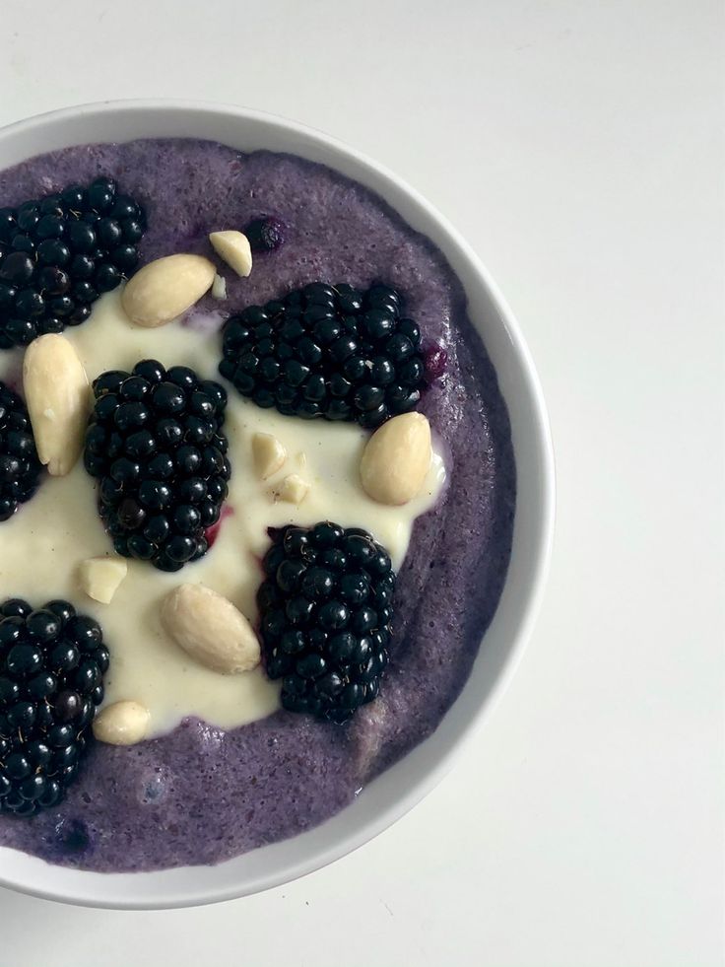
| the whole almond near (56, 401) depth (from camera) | 7.5 inches |
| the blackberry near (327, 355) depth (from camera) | 7.5 inches |
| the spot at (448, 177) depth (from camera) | 9.0 inches |
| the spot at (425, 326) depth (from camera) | 7.8 inches |
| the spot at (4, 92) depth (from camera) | 8.8 inches |
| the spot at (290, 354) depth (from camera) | 7.5 inches |
